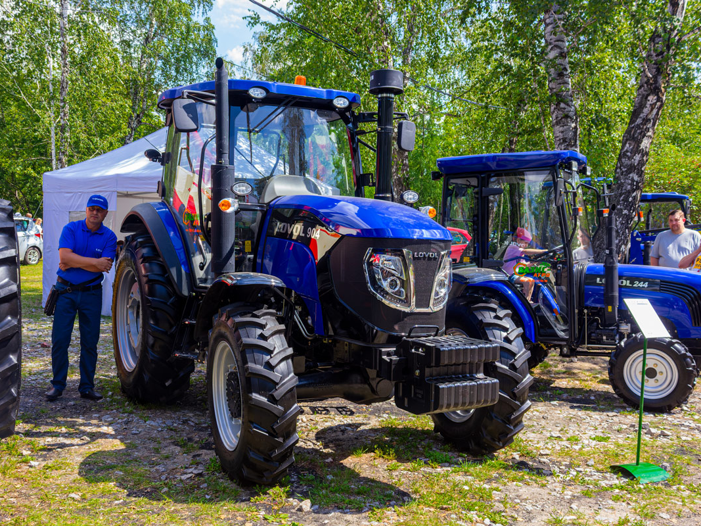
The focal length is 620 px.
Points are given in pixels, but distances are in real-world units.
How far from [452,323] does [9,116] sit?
2902cm

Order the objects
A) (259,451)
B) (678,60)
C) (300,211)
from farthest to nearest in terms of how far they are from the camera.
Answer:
(678,60), (300,211), (259,451)

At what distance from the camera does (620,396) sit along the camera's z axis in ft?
19.3

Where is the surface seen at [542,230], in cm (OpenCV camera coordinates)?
(192, -32, 621)

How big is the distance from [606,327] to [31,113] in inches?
1075

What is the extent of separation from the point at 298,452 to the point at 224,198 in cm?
183

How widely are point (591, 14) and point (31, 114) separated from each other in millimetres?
25187

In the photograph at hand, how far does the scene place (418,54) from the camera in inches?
750

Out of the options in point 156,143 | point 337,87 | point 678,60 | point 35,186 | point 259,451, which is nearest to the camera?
point 259,451

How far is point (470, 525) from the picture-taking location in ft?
10.8

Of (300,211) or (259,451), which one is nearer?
(259,451)

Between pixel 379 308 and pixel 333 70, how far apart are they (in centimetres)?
1596

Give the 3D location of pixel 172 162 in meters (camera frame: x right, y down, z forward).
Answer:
(-1.56, -0.88, 5.38)

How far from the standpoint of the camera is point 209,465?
12.8 feet

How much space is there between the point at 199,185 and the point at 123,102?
21.5 meters

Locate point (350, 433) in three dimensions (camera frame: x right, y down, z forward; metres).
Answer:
(0.00, 1.33, 4.82)

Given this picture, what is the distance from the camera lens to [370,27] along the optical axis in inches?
675

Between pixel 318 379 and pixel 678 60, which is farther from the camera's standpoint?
pixel 678 60

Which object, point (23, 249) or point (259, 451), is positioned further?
point (23, 249)

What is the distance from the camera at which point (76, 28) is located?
2081cm

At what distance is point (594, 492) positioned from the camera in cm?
382

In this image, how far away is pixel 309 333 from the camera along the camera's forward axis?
3937 millimetres

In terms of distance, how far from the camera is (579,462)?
14.2ft
